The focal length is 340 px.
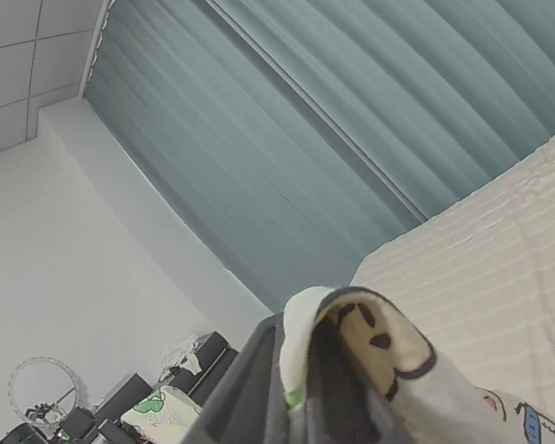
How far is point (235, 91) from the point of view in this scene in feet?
6.338

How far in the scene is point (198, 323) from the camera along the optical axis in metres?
2.711

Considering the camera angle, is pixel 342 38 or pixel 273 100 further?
pixel 273 100

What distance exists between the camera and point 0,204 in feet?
7.824

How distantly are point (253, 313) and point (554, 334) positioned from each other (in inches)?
98.10

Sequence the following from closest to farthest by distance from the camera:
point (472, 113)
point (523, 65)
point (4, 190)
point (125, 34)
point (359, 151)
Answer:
point (523, 65), point (472, 113), point (359, 151), point (125, 34), point (4, 190)

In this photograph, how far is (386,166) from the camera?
1.721 meters

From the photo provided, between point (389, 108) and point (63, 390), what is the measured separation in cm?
281.5

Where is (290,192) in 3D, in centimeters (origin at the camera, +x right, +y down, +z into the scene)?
(8.1, -18.4, 213.4)

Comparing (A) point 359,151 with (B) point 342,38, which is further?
(A) point 359,151

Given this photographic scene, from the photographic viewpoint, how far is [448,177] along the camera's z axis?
62.33 inches

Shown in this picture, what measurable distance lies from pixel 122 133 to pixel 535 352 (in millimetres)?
3066

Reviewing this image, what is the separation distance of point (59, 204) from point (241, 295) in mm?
1759

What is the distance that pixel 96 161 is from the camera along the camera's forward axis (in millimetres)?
2677

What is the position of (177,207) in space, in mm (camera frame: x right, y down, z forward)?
(-845, -106, 2837)

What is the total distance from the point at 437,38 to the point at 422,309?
112.4 cm

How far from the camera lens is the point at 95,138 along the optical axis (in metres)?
2.746

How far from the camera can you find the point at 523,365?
572mm

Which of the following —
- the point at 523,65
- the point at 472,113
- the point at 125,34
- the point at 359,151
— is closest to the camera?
the point at 523,65

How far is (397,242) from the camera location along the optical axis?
5.325 feet

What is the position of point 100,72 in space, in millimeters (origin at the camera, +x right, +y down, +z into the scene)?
(-1563, -1230, 2534)

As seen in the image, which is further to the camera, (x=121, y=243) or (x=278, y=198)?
(x=121, y=243)

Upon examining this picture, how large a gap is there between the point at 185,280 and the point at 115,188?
0.956 m
